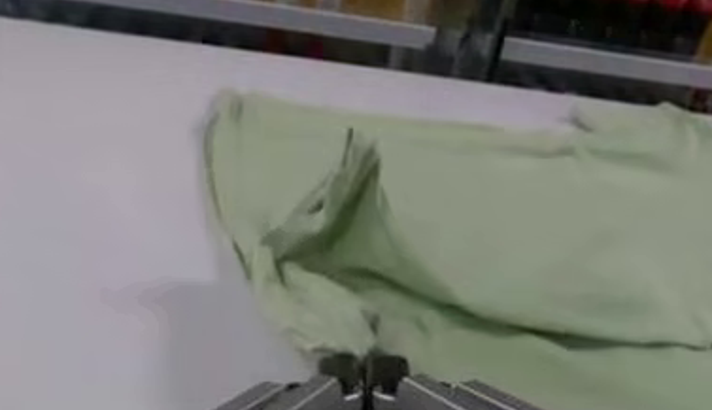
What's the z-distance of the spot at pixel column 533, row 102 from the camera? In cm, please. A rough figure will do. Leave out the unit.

62

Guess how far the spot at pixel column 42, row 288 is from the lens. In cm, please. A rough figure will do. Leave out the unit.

27

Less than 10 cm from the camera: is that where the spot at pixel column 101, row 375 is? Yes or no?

no

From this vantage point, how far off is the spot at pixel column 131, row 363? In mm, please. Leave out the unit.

247

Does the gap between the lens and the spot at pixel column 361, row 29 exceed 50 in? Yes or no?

no

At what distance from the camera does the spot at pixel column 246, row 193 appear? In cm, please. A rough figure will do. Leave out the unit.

37

